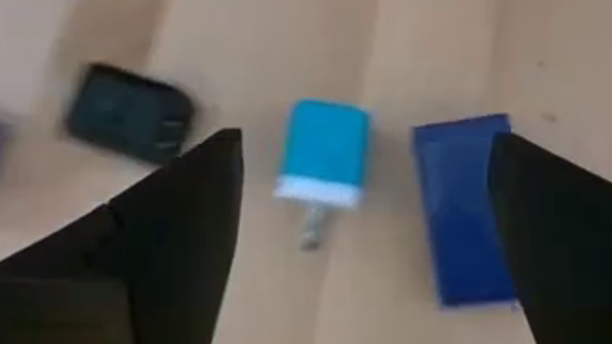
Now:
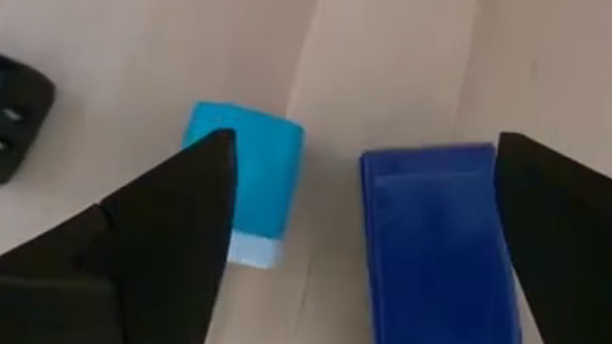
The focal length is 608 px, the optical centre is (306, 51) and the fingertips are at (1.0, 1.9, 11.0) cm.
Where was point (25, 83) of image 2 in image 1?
[177, 101]
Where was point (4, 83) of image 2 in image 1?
[165, 102]
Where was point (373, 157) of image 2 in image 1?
[419, 131]
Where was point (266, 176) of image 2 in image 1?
[344, 147]
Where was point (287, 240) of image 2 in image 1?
[367, 194]
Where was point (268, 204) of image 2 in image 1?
[350, 162]
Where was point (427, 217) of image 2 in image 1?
[462, 171]
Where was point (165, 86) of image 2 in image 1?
[272, 91]
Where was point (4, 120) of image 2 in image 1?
[168, 128]
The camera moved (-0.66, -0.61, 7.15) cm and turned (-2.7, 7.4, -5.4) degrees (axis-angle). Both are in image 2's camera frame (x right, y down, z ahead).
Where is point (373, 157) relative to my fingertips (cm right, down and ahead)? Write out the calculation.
Match in image 1: (419, 131)
Lens distortion: small
Corrected for the turn = (419, 131) rotated by (2.7, -7.4, 5.4) degrees = (332, 107)
Disparity in y = 107 − 157 = -50 px
Pixels from centre = 107 − 51 = 56 px
Depth = (focal length × move down − pixels from centre × move ahead) ÷ disparity = (608 × (-0.61) − 56 × 7.15) ÷ (-50) = (-370.88 − 400.4) ÷ (-50) = -771.28 ÷ (-50) = 15.4 cm
Right of the camera = (x − centre x) × depth ÷ focal length = (373 − 306) × 15.4 ÷ 608 = 1.7 cm
Down from the camera = (y − centre y) × depth ÷ focal length = (157 − 51) × 15.4 ÷ 608 = 2.7 cm
From the fingertips = (right, down, depth) − fingertips = (1.7, 2.7, 15.4) − (1.0, 1.9, 11.0) = (0.7, 0.8, 4.4) cm
Is that point where the fingertips would close? no
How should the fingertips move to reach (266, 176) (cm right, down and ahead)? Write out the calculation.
Match in image 1: (344, 147)
Lens distortion: small
Corrected for the turn = (344, 147) rotated by (2.7, -7.4, 5.4) degrees = (258, 117)
Disparity in y = 117 − 176 = -59 px
Pixels from centre = 117 − 51 = 66 px
Depth = (focal length × move down − pixels from centre × move ahead) ÷ disparity = (608 × (-0.61) − 66 × 7.15) ÷ (-59) = (-370.88 − 471.9) ÷ (-59) = -842.78 ÷ (-59) = 14.3 cm
Right of the camera = (x − centre x) × depth ÷ focal length = (266 − 306) × 14.3 ÷ 608 = -0.9 cm
Down from the camera = (y − centre y) × depth ÷ focal length = (176 − 51) × 14.3 ÷ 608 = 2.9 cm
From the fingertips = (right, down, depth) − fingertips = (-0.9, 2.9, 14.3) − (1.0, 1.9, 11.0) = (-1.9, 1.0, 3.3) cm
Is that point where the fingertips would close? no
